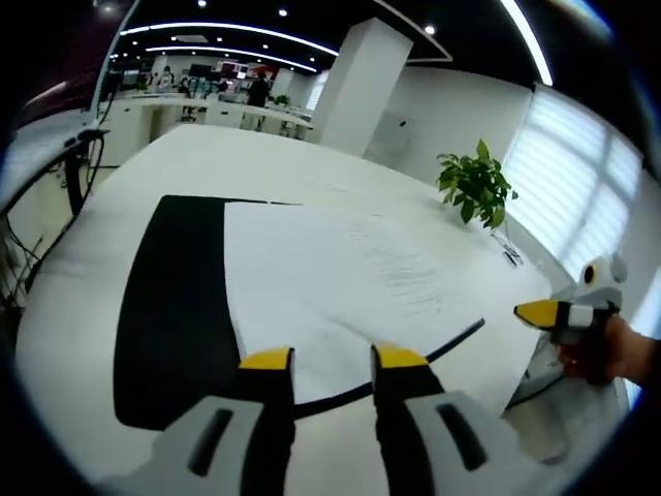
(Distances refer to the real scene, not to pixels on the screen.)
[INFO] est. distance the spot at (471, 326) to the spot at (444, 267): 15.6 cm.
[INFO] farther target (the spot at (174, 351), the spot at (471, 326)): The spot at (471, 326).
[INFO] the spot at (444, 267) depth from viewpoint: 41.2 cm.
